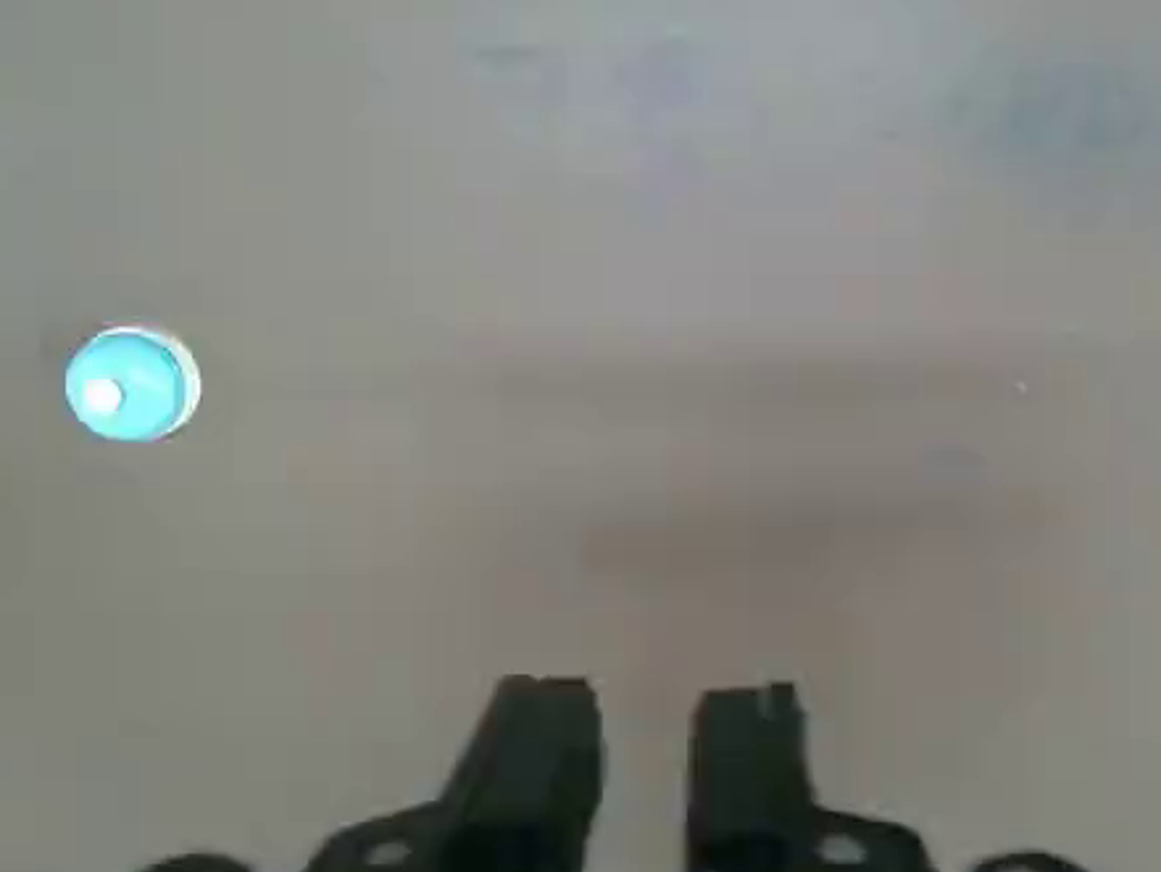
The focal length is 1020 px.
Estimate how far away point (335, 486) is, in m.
0.581
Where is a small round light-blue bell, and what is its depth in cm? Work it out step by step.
Position in the image: (132, 380)
Edges: (132, 327), (132, 441)
Size in the image = 441 - 327 = 114 px
True size ≈ 6.1 cm
Depth = focal length * true size / size in the image = 1020 * 6.1 / 114 = 54.6 cm
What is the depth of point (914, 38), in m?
0.528
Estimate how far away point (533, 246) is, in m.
0.551
